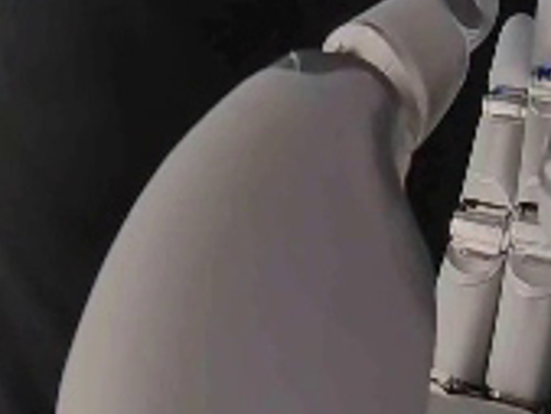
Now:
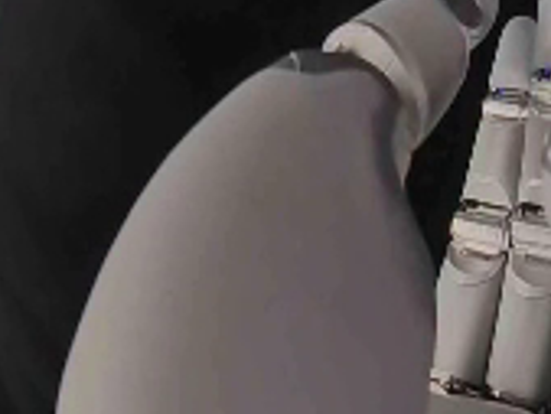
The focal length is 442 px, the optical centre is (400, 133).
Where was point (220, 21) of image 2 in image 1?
out of view
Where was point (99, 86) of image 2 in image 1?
[114, 66]
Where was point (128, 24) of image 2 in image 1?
[141, 2]
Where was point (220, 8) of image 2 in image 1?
out of view
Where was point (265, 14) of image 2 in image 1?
out of view
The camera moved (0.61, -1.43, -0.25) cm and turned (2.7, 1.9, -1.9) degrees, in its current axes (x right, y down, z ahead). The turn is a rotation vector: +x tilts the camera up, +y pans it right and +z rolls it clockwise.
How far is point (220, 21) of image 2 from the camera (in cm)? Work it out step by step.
Match in image 1: out of view, so can't triangulate
Estimated depth ≈ 66.3 cm
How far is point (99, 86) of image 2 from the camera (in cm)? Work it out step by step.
Match in image 1: (114, 66)
Lens distortion: too large to triangulate
Estimated depth ≈ 70.7 cm
